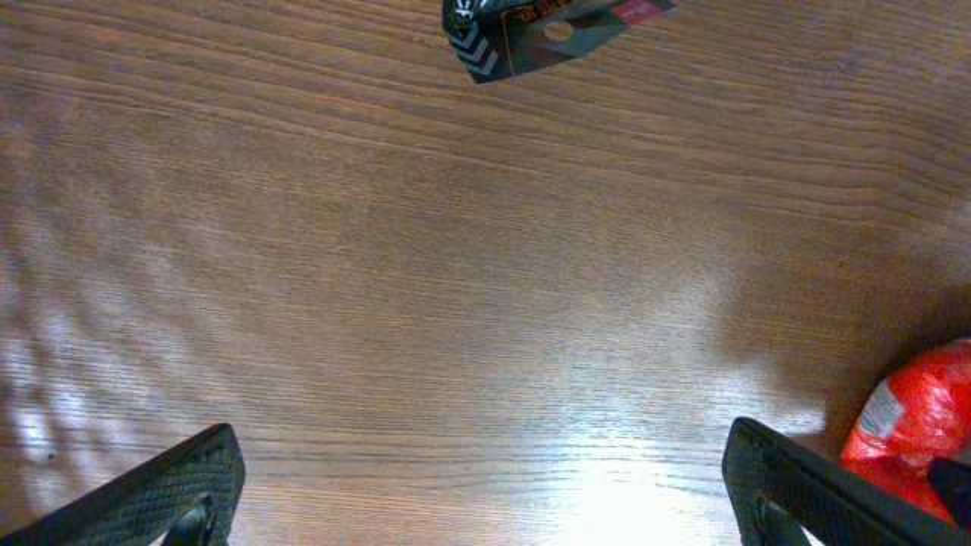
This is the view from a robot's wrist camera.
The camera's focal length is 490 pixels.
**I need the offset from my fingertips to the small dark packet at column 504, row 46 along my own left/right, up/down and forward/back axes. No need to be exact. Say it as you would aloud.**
Right one centimetre; up seven centimetres; forward twelve centimetres

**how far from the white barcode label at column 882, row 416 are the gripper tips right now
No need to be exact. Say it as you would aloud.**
Twenty-five centimetres

